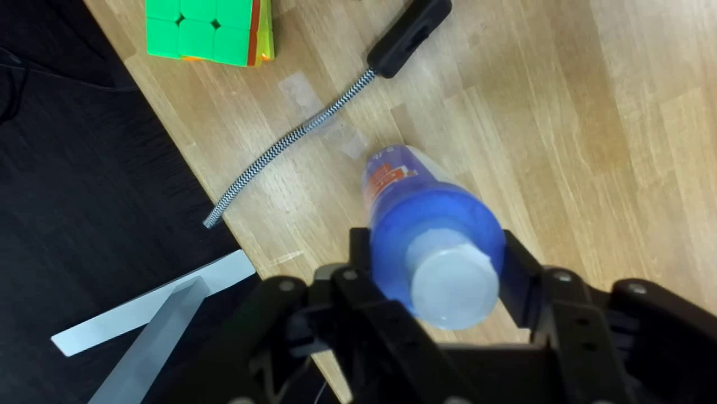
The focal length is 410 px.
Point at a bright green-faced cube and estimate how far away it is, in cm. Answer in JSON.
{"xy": [163, 30], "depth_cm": 20.9}
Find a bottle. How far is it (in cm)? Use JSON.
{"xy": [437, 232], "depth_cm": 14.1}
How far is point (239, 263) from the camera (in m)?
1.099
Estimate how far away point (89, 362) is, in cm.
124.6
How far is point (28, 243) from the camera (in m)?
1.109
